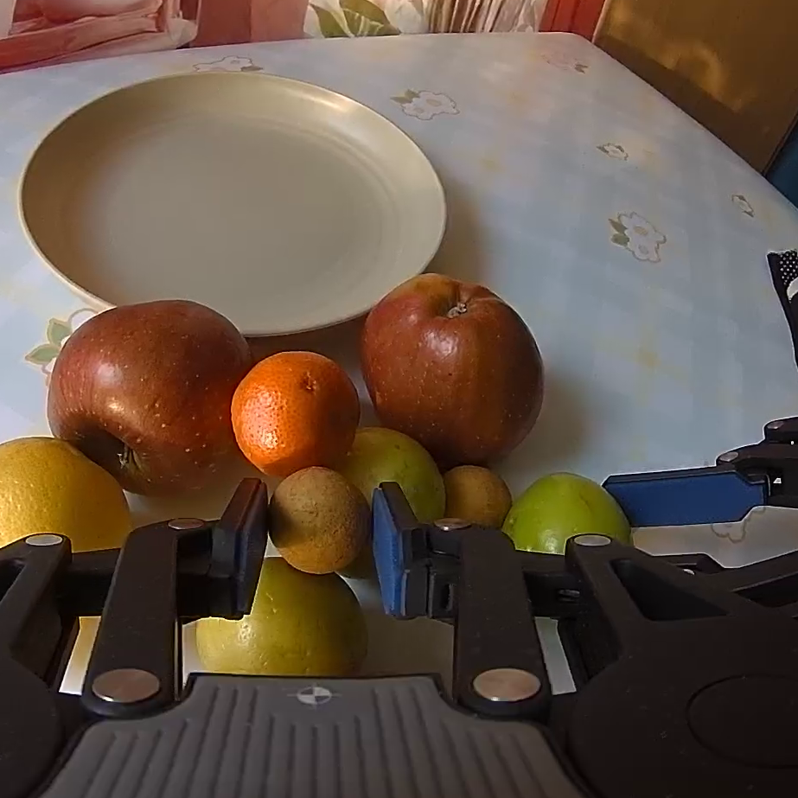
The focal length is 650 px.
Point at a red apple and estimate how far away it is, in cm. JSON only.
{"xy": [450, 363], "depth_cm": 18.4}
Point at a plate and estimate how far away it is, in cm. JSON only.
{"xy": [268, 200], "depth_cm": 28.8}
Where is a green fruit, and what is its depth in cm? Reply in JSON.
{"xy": [556, 507], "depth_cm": 17.8}
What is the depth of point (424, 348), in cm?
18.8
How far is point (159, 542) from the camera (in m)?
0.09
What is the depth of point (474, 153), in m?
0.35
